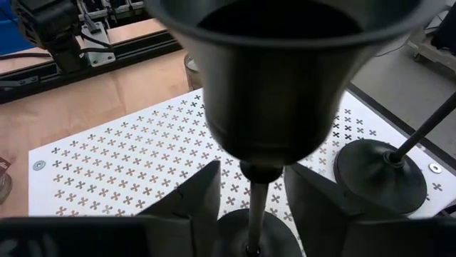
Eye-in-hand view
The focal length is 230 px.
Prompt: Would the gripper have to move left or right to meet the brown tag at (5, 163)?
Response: left

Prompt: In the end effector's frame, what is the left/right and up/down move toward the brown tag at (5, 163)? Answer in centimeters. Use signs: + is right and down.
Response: [-32.0, 10.0]

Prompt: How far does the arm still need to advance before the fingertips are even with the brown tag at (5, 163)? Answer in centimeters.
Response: 18.3

